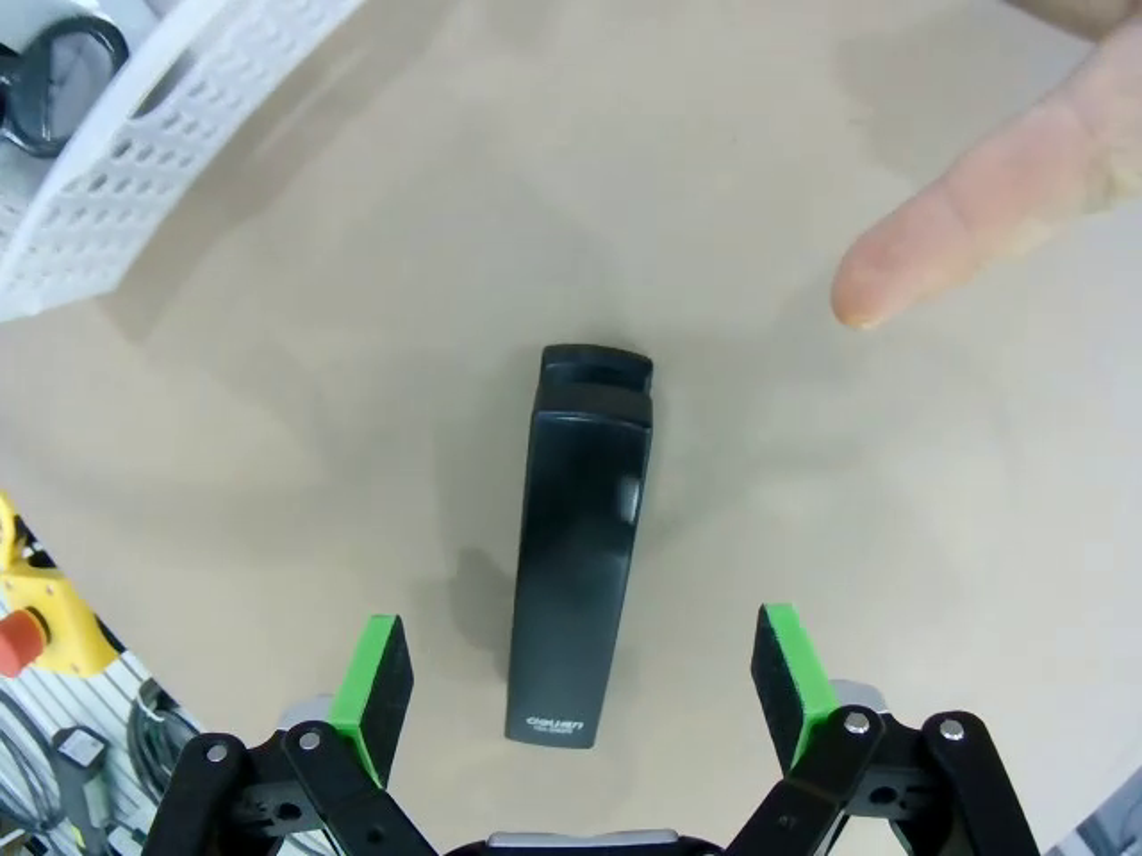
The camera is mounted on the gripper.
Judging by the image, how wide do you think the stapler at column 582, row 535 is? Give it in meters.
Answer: ~0.027 meters
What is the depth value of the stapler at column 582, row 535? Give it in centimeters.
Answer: ~15.1 centimeters
